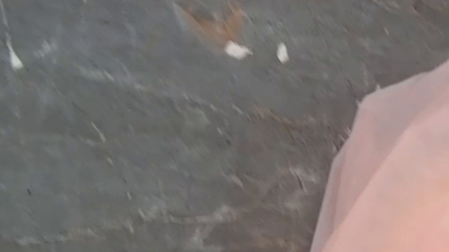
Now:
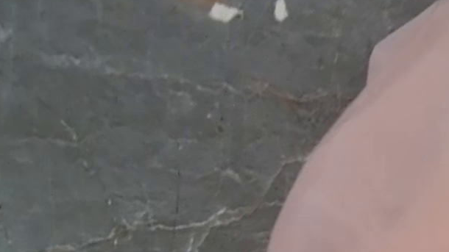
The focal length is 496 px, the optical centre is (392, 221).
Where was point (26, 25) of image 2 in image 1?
[69, 42]
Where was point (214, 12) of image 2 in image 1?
[229, 49]
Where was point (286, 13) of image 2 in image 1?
[287, 56]
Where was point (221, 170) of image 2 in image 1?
[226, 175]
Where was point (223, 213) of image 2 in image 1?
[225, 211]
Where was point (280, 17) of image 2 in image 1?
[282, 59]
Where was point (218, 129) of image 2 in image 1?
[226, 142]
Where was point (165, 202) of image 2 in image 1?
[177, 198]
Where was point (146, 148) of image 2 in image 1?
[165, 153]
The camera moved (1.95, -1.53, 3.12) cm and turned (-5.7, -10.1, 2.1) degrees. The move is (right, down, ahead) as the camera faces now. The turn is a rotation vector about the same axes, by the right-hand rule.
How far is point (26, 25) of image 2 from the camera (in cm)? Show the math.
Same point in image 1: (69, 42)
Lens distortion: small, but non-square pixels can throw off triangulation
Depth by eye: about 11.9 cm
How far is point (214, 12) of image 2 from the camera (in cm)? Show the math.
Same point in image 1: (229, 49)
Lens distortion: small, but non-square pixels can throw off triangulation
Depth by eye: about 12.6 cm
